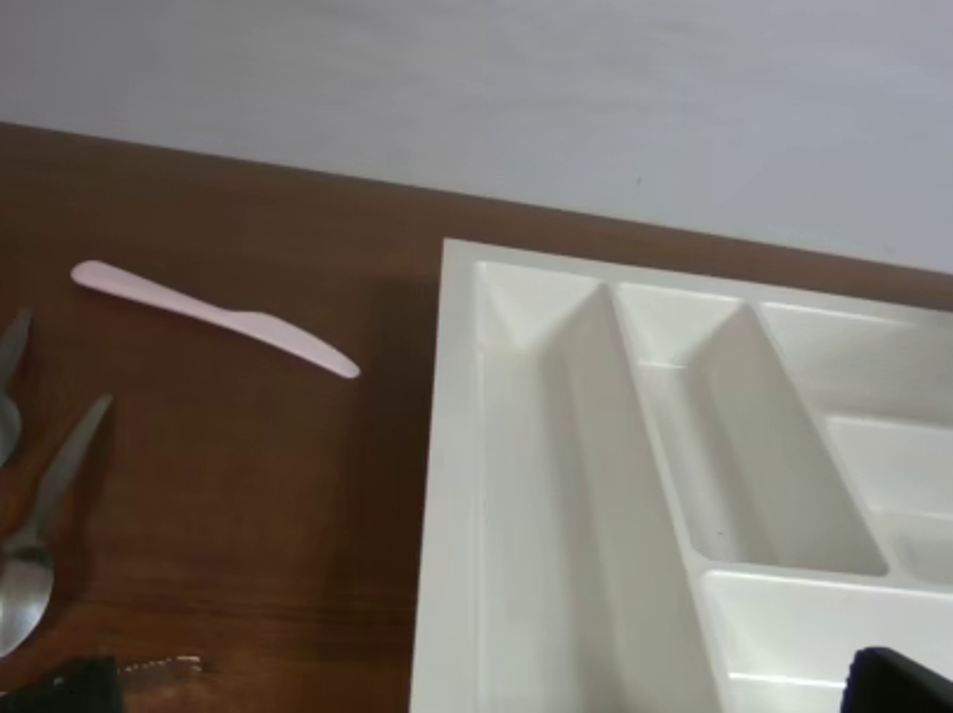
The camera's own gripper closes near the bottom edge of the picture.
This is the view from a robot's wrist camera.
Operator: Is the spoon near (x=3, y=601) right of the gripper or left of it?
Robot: left
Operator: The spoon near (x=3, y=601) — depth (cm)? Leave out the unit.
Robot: 25.1
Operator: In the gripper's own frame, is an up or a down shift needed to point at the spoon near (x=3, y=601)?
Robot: down
